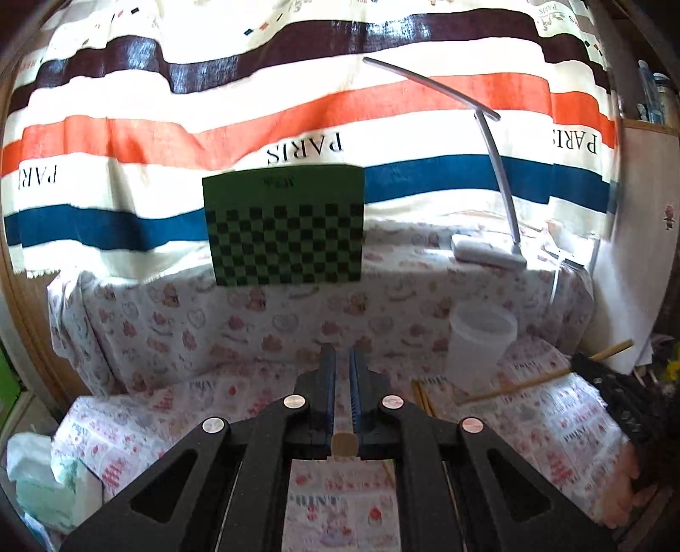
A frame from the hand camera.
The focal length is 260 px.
Question: Kindly provide the distance between the wooden chopstick at pixel (423, 399) and the spot at pixel (229, 285).
Answer: ~28.3 cm

Question: What distance is the wooden chopstick at pixel (423, 399) from the camera at?
Answer: ~30.5 cm

Question: does the spot at pixel (369, 423) exceed 14 cm in distance from the camera
(Y/N)
Answer: N

Question: Distance between the spot at pixel (350, 102) and the spot at pixel (369, 423) please
Answer: ~43.2 cm

Question: camera to the spot at pixel (433, 127) distance pls
Answer: ~34.1 cm

Question: in the picture how much farther away the spot at pixel (350, 102) is than the spot at pixel (229, 285)
Answer: ~5.6 cm

Question: camera to the spot at pixel (372, 465) longer than camera to the spot at pixel (164, 194)? (Y/N)
Answer: N

